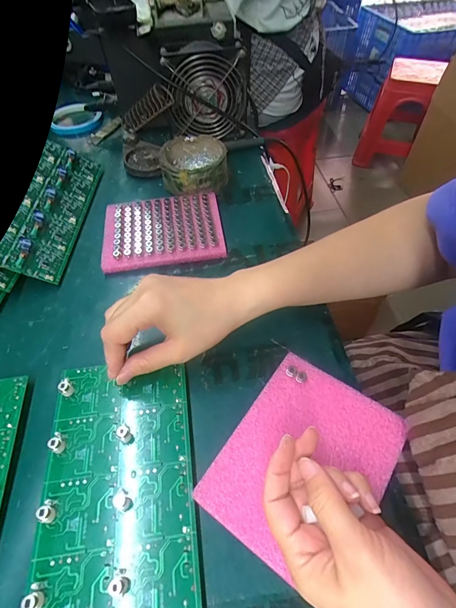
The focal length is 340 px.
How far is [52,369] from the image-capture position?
30.9 cm

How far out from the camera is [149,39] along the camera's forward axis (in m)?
0.439

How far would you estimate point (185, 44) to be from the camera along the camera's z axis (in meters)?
0.448

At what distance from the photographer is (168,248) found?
0.379 meters

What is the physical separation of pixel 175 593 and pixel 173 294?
193mm

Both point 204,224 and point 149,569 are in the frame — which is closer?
point 149,569

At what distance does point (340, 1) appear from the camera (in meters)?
1.167

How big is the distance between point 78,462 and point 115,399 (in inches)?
2.04

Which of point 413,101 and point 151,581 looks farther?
point 413,101

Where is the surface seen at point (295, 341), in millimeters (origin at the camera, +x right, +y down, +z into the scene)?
(65, 36, 328)

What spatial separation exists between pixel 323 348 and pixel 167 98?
0.391 m

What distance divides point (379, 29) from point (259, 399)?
1415 mm

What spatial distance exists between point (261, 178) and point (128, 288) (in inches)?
9.68

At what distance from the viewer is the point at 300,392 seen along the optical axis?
28.4cm

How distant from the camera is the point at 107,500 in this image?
23.9 centimetres

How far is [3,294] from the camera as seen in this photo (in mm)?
350

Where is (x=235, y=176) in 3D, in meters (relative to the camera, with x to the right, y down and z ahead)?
(0.010, -0.177, 0.471)

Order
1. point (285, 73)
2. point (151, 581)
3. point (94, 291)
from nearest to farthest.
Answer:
point (151, 581), point (94, 291), point (285, 73)

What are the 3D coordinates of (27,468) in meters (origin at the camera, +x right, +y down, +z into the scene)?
(-0.153, 0.126, 0.258)

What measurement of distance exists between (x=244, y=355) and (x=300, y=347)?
5.6cm

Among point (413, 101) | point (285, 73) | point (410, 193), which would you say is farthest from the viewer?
point (410, 193)

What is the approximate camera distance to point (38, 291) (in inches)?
14.33

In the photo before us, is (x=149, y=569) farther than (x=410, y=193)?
No
